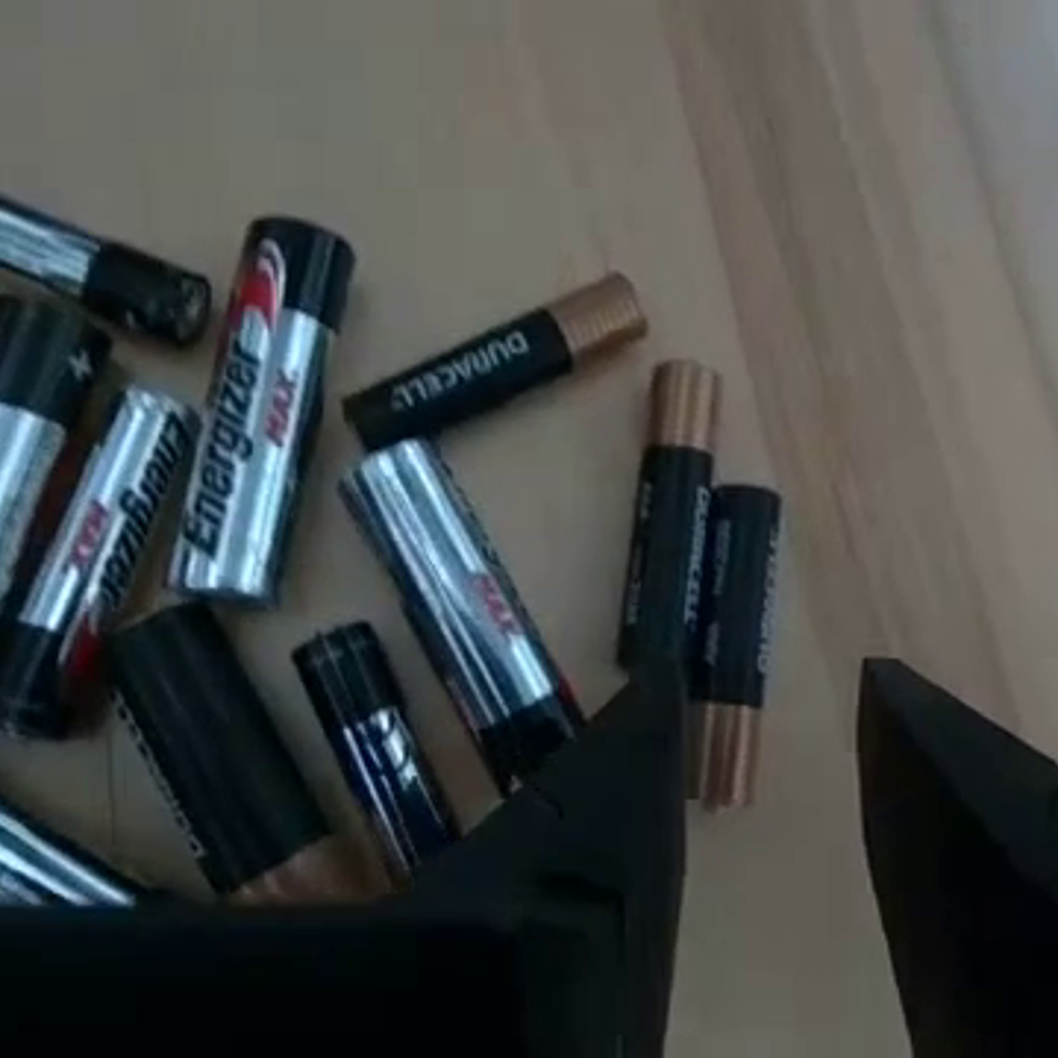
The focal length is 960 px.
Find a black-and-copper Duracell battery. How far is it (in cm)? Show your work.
Position in the image: (589, 321)
Endpoints: (357, 433), (635, 300)
Apparent size = sqrt((635 - 357)^2 + (433 - 300)^2) = 308 px
Real size: about 4.2 cm
Distance = focal length * real size / apparent size = 960 * 4.2 / 308 = 13.1 cm
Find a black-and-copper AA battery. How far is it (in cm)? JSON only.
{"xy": [271, 856], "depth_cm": 10.6}
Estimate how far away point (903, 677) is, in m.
0.100
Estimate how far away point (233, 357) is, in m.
0.117
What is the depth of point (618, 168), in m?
0.146
